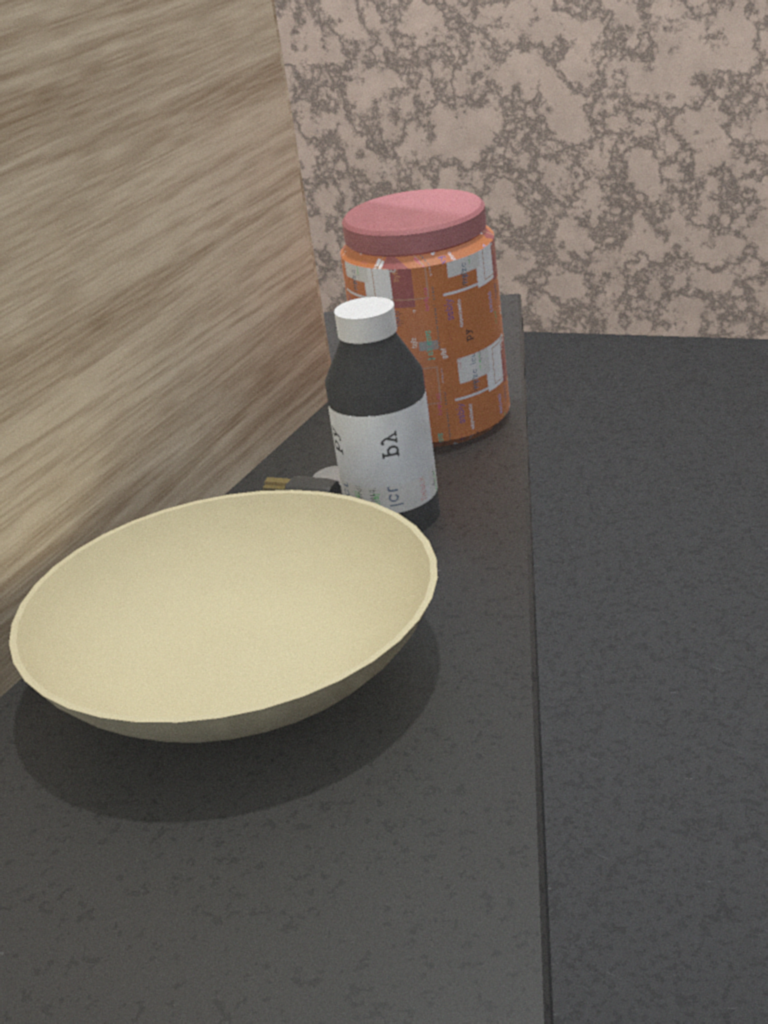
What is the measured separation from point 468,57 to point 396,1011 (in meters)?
2.77

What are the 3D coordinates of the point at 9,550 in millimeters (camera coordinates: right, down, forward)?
(-173, 18, 641)

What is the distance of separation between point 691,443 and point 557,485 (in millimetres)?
286

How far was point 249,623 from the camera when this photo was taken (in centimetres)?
66.7

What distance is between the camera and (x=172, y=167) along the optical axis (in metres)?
0.72

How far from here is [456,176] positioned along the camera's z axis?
311.3cm

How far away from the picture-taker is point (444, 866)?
50.9 cm

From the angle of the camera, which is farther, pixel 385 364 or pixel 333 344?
pixel 333 344

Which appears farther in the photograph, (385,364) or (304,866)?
(385,364)

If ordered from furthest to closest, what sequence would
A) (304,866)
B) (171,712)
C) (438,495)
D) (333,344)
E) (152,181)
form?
(333,344), (438,495), (152,181), (171,712), (304,866)

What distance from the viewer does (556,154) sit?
3.00 metres

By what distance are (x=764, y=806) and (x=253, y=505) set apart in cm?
121.1

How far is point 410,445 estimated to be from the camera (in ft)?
2.33

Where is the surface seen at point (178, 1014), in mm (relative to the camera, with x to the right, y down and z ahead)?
(-68, 167, 463)

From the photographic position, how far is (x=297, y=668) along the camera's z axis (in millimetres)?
628

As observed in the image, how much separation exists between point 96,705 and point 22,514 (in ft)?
0.34

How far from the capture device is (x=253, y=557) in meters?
0.70
